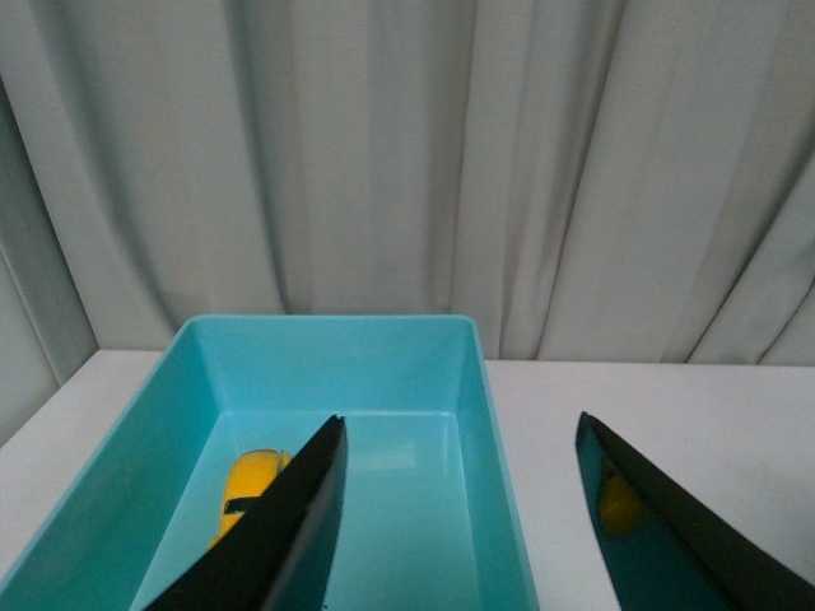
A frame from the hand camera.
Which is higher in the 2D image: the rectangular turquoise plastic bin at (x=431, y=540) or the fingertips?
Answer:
the fingertips
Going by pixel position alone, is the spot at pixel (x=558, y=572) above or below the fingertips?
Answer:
below
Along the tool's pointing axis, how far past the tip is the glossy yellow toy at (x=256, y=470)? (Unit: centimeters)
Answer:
17.6cm
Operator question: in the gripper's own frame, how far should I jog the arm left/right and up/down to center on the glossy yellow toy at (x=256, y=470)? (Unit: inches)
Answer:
left: 4.5in / down: 8.1in
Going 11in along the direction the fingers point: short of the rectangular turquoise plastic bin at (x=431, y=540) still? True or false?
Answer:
false
